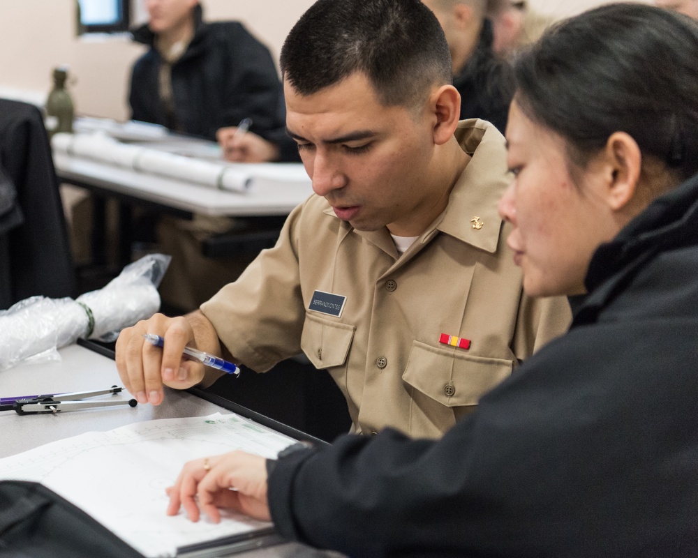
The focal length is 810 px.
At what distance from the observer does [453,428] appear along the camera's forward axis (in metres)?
0.66

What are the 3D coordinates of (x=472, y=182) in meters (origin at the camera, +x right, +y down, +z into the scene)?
(0.18, -0.14, 1.16)

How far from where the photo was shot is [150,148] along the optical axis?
267cm

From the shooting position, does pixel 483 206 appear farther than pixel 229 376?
No

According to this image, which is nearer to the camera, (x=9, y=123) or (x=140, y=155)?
(x=9, y=123)

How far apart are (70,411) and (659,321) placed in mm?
752

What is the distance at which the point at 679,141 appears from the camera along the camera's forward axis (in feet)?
2.38

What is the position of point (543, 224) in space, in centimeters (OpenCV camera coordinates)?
(18, -5, 76)

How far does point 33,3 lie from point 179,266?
6.47 feet

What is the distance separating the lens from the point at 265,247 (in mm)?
2336

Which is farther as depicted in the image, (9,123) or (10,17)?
(10,17)

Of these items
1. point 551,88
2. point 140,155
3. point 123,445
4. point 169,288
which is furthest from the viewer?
point 169,288

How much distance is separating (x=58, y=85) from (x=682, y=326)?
2821 mm

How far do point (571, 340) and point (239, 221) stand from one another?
1.83 metres

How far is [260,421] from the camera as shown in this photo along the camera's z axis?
1.05 meters

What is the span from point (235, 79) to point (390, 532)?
10.0 feet

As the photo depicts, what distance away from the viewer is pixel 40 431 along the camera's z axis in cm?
100

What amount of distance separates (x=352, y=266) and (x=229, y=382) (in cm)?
82

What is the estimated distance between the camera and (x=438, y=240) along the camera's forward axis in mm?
1155

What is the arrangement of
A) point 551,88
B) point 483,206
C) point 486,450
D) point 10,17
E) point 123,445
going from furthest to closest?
point 10,17 > point 483,206 > point 123,445 > point 551,88 > point 486,450

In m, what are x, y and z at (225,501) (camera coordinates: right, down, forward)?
(-0.12, 0.22, 0.79)

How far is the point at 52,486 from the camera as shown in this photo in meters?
0.84

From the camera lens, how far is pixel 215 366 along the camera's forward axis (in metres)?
1.06
